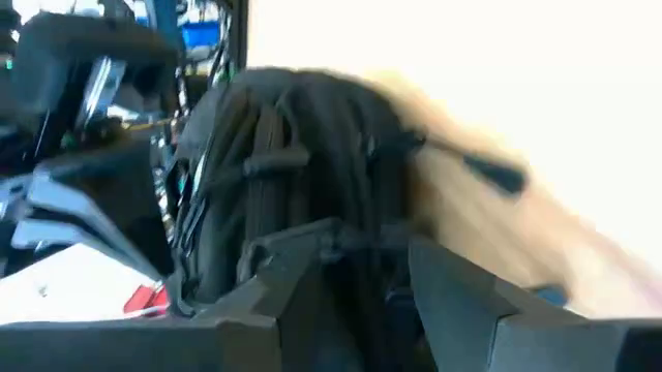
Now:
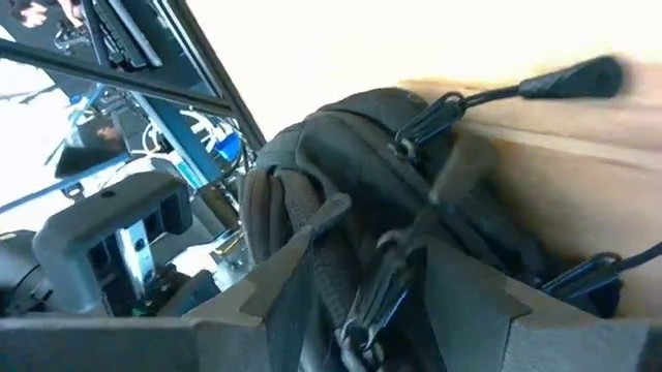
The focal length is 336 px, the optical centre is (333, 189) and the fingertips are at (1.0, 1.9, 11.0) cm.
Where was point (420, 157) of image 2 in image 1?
[372, 156]
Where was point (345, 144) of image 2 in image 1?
[326, 114]
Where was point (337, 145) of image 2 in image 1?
[319, 110]
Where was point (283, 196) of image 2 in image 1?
[256, 123]
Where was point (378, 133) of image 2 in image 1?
[354, 121]
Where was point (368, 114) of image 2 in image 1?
[356, 101]
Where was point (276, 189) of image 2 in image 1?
[252, 114]
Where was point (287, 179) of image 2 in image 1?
[265, 111]
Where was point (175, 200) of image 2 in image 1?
[161, 68]
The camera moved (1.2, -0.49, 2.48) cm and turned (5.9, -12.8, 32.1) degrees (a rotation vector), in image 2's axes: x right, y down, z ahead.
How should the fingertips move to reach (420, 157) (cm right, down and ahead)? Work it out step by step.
Match in image 1: (372, 156)
Lens distortion: small
With the camera's turn undone = (372, 156) rotated by (-5.9, 12.8, -32.1) degrees = (431, 151)
Disparity in x = 431 - 420 = 11 px
Pixels from centre = 431 - 333 = 98 px
Depth = (focal length · move right - pixels from centre · move ahead) / disparity = (336 · 1.2 - 98 · 2.48) / 11 = (403.2 - 243.04) / 11 = 160.16 / 11 = 14.6 cm
Right of the camera = (x - centre x) · depth / focal length = (420 - 333) · 14.6 / 336 = 3.8 cm
Down from the camera = (y - centre y) · depth / focal length = (157 - 189) · 14.6 / 336 = -1.4 cm
From the fingertips = (right, down, depth) - fingertips = (3.8, -1.4, 14.6) - (1.0, 1.9, 11.0) = (2.8, -3.3, 3.6) cm
Is that point where the fingertips would close? no
